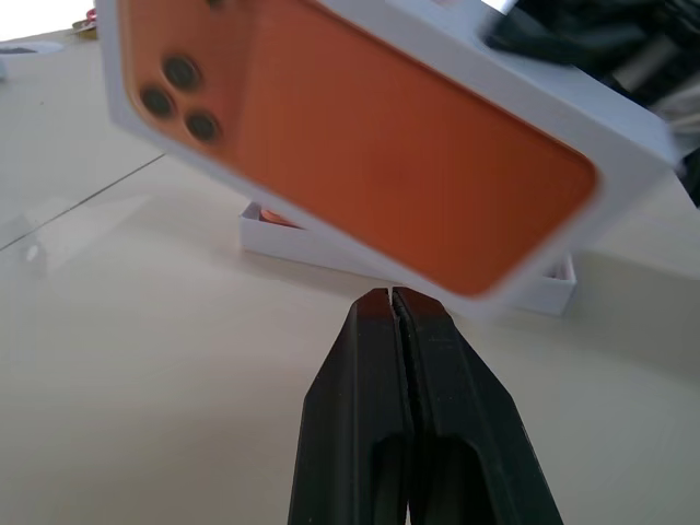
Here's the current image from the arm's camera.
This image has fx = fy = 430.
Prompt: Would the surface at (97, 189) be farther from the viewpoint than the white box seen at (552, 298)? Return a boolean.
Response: true

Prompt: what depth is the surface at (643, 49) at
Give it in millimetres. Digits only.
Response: 138

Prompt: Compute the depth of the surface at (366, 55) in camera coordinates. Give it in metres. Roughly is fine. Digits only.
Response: 0.10

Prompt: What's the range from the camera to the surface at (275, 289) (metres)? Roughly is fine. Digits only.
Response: 0.23

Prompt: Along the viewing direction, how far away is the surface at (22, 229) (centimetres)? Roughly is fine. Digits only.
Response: 26

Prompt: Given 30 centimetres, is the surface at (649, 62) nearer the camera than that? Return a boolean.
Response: true

